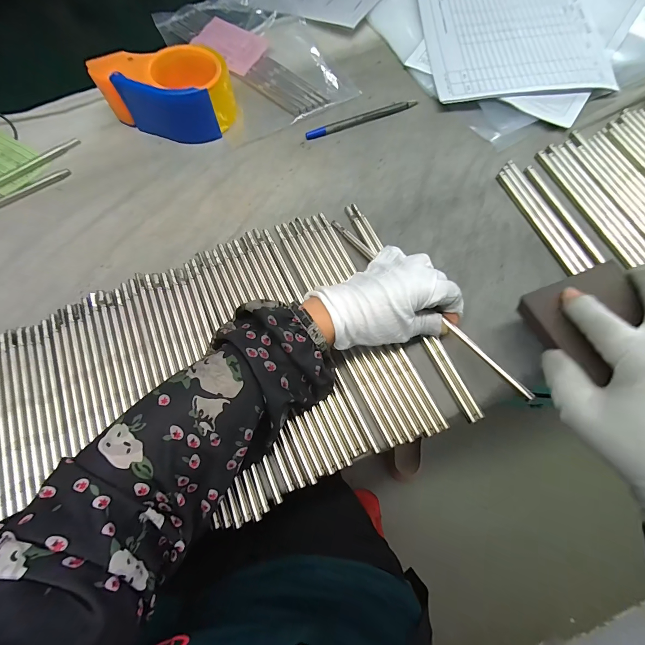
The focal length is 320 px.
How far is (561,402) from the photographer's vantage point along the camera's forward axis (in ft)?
0.674

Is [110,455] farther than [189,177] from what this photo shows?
No

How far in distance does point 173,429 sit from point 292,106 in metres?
0.391

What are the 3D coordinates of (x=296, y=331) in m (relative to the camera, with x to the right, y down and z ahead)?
(-0.018, 0.006, 0.225)

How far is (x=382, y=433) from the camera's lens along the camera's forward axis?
0.267 metres

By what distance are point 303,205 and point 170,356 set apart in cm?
20.6

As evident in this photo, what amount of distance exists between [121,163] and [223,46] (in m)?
0.211

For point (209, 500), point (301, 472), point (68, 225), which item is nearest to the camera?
point (209, 500)

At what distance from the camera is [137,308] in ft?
1.036

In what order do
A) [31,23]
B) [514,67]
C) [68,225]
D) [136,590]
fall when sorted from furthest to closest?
[31,23] → [514,67] → [68,225] → [136,590]

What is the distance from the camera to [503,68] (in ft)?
1.276

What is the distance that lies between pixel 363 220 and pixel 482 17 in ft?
1.149

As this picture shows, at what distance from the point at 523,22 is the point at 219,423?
0.597 m

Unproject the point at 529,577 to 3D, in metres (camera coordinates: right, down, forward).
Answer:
(0.590, 0.727, 0.914)

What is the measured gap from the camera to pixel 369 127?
1.252ft

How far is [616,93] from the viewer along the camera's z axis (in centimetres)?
38.5

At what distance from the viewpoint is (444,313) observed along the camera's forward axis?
0.906ft

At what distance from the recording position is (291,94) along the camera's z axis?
1.308 ft

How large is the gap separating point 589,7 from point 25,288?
0.760 m

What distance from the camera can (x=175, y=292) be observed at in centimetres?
31.7

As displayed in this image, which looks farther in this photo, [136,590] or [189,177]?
[189,177]

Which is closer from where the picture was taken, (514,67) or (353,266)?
(353,266)

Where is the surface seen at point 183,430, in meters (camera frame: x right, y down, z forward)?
(-0.082, 0.064, 0.190)
